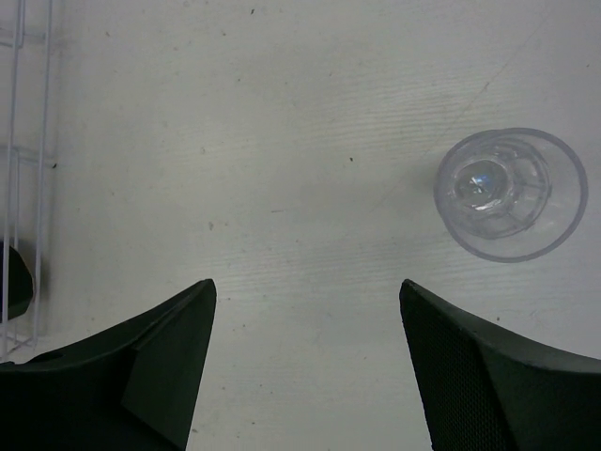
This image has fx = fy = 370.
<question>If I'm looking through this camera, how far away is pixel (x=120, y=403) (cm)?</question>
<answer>7.3 cm</answer>
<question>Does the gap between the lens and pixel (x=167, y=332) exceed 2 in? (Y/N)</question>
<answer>Y</answer>
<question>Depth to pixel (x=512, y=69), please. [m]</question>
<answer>0.252 m</answer>
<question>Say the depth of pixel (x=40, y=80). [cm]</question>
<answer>33.3 cm</answer>
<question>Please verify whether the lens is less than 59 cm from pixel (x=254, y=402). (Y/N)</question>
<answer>Y</answer>
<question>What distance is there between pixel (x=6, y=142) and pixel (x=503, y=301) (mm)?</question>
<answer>472 mm</answer>
